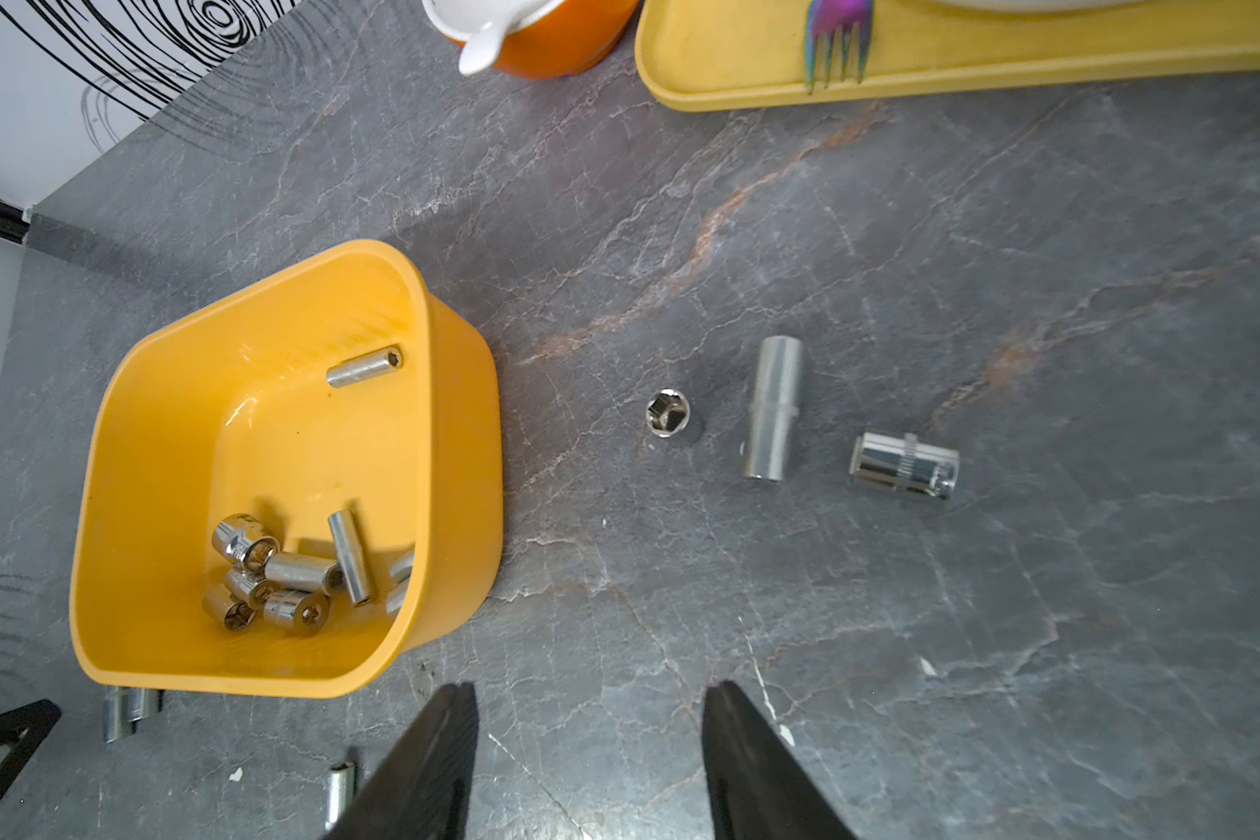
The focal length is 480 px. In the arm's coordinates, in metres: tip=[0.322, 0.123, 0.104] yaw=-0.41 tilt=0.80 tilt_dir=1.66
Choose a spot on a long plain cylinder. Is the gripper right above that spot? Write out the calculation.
Long plain cylinder: at (349, 545)
Where the gripper would land: (704, 633)
Offset right in the image ≈ -0.176 m
Offset up in the image ≈ 0.028 m
Image right, in the arm's axes = (cos(yaw), sin(yaw)) = (cos(-0.41), sin(-0.41)) = (0.917, -0.399)
Image up, in the arm's axes = (-sin(yaw), cos(yaw)) = (0.399, 0.917)
Move = offset right × image right + offset up × image up = -0.176 × (0.917, -0.399) + 0.028 × (0.399, 0.917) = (-0.150, 0.096) m
Target = tip + move = (0.322, 0.123) + (-0.150, 0.096) = (0.172, 0.219) m
Length of the move = √((-0.150)² + 0.096²) = 0.178 m
Lined up (within 0.02 m)? 0.178 ≥ 0.02, so no
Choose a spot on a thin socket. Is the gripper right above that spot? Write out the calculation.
Thin socket: at (776, 386)
Where the gripper would land: (704, 633)
Offset right in the image ≈ 0.033 m
Offset up in the image ≈ 0.081 m
Image right, in the arm's axes = (cos(yaw), sin(yaw)) = (cos(-0.41), sin(-0.41)) = (0.917, -0.399)
Image up, in the arm's axes = (-sin(yaw), cos(yaw)) = (0.399, 0.917)
Move = offset right × image right + offset up × image up = 0.033 × (0.917, -0.399) + 0.081 × (0.399, 0.917) = (0.063, 0.061) m
Target = tip + move = (0.322, 0.123) + (0.063, 0.061) = (0.385, 0.184) m
Length of the move = √(0.063² + 0.061²) = 0.088 m
Lined up (within 0.02 m)? 0.088 ≥ 0.02, so no
